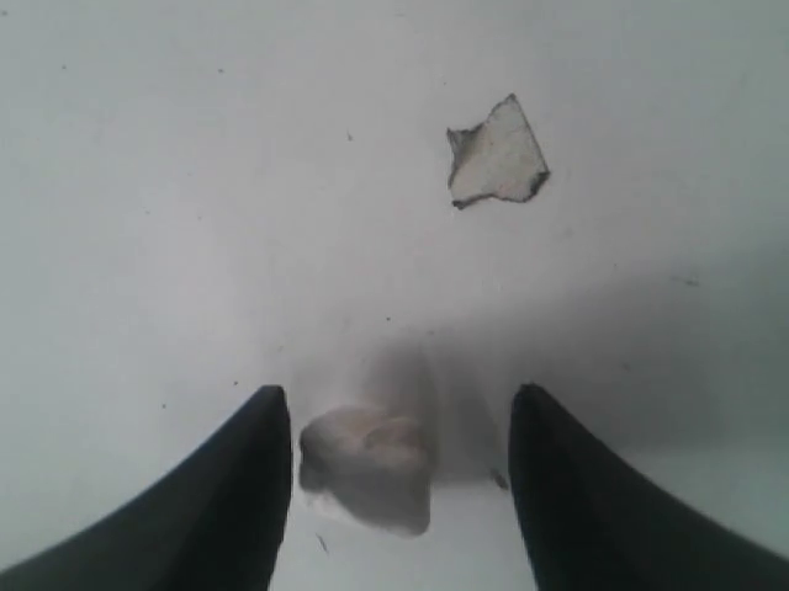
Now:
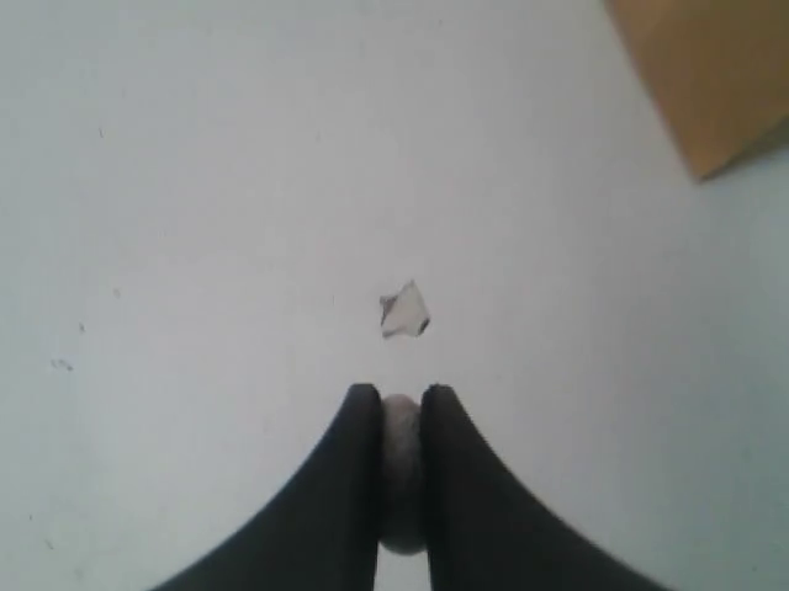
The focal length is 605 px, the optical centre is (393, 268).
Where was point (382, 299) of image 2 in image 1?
[452, 133]
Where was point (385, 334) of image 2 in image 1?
[458, 202]
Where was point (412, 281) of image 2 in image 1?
[512, 96]
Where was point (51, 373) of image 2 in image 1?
out of view
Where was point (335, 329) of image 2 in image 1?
[363, 194]
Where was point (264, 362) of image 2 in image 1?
[233, 260]
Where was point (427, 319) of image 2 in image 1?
[543, 170]
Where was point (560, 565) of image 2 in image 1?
on the gripper
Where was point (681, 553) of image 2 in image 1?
out of view
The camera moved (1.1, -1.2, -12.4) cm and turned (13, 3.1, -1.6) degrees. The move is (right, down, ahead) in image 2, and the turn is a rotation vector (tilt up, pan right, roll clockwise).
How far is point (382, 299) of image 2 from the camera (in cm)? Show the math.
Match in image 1: (452, 133)
Lens distortion: small
With the camera's turn undone = (452, 133) rotated by (-13, -3.1, 1.6) degrees = (420, 274)
Parallax in x = 420 - 382 = 38 px
Pixels from centre = 420 - 393 = 27 px
Depth = (focal length × move right - pixels from centre × move ahead) / parallax = (605 × 1.1 - 27 × (-12.4)) / 38 = (665.5 - (-334.8)) / 38 = 1000.3 / 38 = 26.3 cm
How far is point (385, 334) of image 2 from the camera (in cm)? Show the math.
Match in image 1: (458, 202)
Lens distortion: small
With the camera's turn undone = (458, 202) rotated by (-13, -3.1, 1.6) degrees = (425, 341)
Parallax in x = 425 - 385 = 40 px
Pixels from centre = 425 - 393 = 32 px
Depth = (focal length × move right - pixels from centre × move ahead) / parallax = (605 × 1.1 - 32 × (-12.4)) / 40 = (665.5 - (-396.8)) / 40 = 1062.3 / 40 = 26.6 cm
